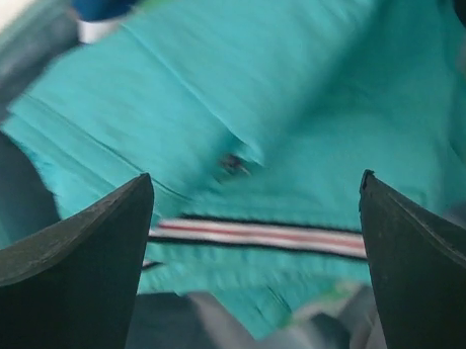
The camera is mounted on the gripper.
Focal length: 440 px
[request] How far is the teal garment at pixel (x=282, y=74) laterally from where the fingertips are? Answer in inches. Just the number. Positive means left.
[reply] -0.5
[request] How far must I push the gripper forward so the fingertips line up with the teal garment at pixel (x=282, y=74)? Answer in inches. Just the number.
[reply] 2.7
